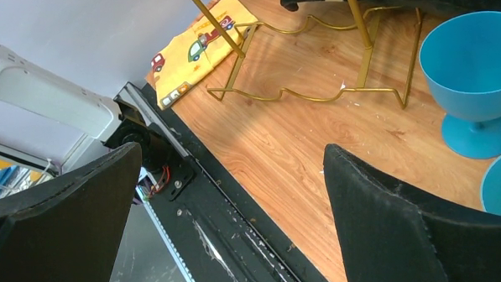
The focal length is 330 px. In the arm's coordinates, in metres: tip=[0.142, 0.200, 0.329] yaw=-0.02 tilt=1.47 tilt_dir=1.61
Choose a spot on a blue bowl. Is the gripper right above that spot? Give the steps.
Blue bowl: pixel (468, 54)
Spot straight below the gripper: (379, 256)
Offset right in the picture ≈ 0.142 m
Offset up in the picture ≈ 0.151 m
Picture right, in the arm's axes = (cos(yaw), sin(yaw)) = (cos(-0.02), sin(-0.02)) = (1.000, -0.020)
Picture up, in the arm's axes = (-sin(yaw), cos(yaw)) = (0.020, 1.000)
Move = offset right * picture right + offset up * picture up = 0.142 * (1.000, -0.020) + 0.151 * (0.020, 1.000) = (0.145, 0.148) m
Goal = tip + move = (0.142, 0.200) + (0.145, 0.148) = (0.287, 0.348) m
Distance to move = sqrt(0.145^2 + 0.148^2) = 0.207 m
Lined up (within 0.02 m)? 0.207 >= 0.02, so no
